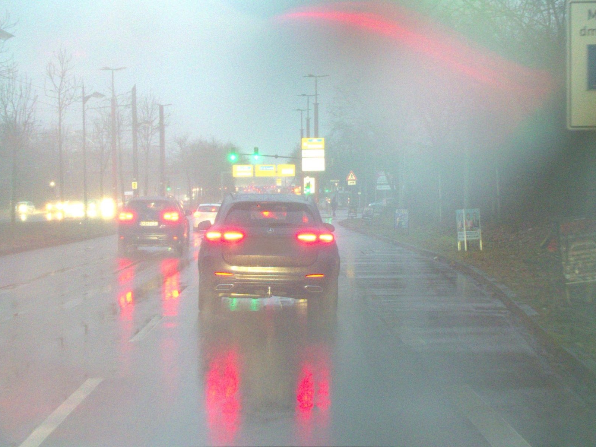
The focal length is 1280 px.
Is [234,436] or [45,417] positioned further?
[234,436]

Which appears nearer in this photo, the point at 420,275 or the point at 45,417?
the point at 45,417

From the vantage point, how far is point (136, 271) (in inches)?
625

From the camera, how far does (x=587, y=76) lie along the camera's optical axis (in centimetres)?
1658

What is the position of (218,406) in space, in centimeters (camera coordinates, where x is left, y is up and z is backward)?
(99, -225, -1581)

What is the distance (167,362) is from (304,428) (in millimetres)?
1904

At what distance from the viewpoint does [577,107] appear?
16640mm

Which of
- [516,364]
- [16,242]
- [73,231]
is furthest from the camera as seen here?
[73,231]

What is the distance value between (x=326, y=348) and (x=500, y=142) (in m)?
3.61

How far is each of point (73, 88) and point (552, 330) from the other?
37266mm

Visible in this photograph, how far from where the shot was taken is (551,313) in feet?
54.8

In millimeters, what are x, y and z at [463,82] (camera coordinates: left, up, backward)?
(-2187, 1845, -16842)

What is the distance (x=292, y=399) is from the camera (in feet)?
52.3

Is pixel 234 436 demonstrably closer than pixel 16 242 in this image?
Yes

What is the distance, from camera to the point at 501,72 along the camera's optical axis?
16804 mm

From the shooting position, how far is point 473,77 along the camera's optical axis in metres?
16.9

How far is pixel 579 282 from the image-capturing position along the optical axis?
54.8 ft

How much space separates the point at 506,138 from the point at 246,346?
173 inches

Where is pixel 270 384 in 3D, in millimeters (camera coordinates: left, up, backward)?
(349, -2005, -15988)

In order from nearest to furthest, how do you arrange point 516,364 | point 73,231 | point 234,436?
point 234,436 → point 516,364 → point 73,231

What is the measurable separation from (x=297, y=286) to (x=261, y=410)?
160cm

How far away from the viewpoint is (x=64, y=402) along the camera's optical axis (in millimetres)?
9507

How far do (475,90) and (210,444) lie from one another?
573 centimetres
